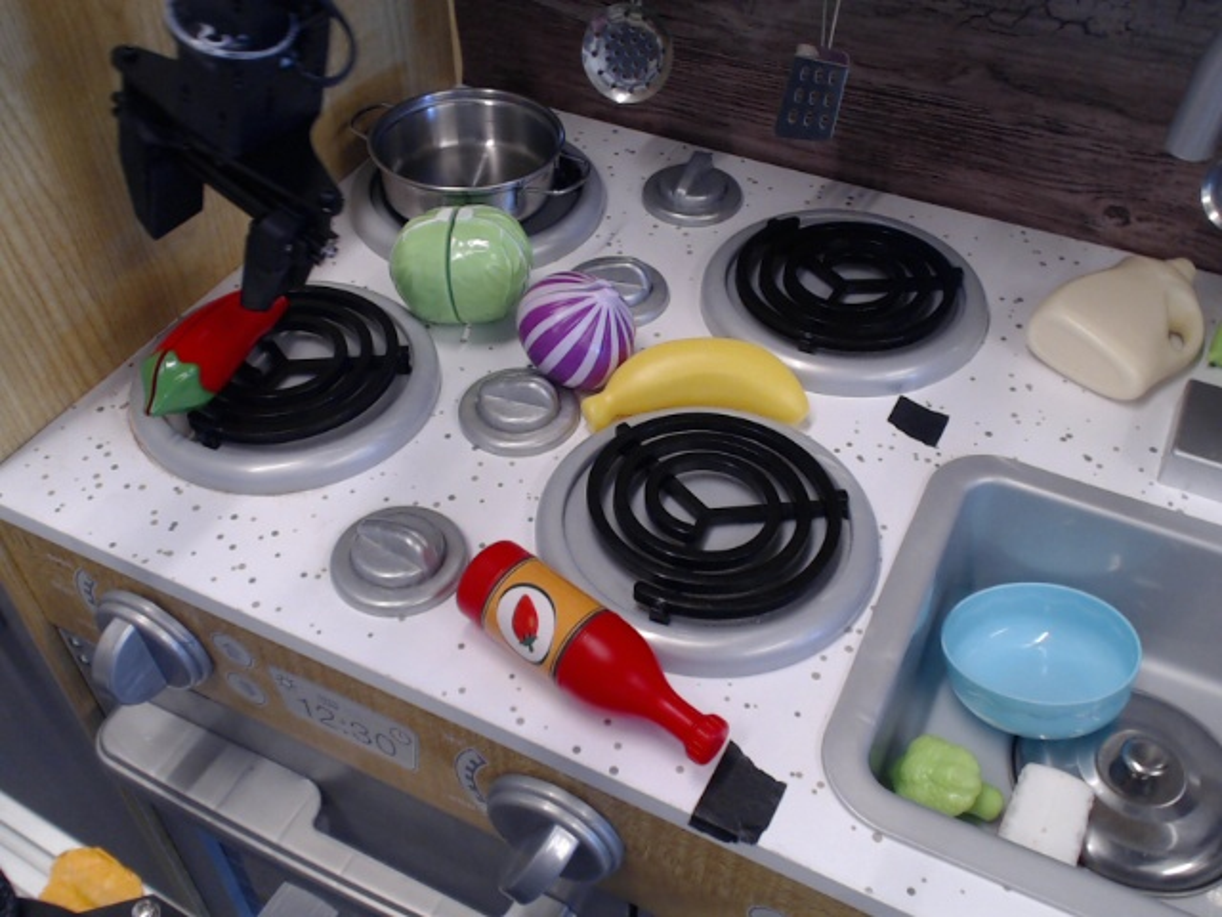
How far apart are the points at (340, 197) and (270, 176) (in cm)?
2.5
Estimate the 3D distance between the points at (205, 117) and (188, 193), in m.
0.071
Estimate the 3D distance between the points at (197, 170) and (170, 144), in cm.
1.3
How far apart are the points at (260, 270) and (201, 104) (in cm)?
6.1
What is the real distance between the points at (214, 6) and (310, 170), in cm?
6.4
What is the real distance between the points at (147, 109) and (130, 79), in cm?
1.2
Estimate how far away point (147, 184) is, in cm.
43.2
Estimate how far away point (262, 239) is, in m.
0.412
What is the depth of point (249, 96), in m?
0.384
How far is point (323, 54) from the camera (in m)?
0.405
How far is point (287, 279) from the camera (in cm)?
44.9
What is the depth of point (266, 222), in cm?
40.8
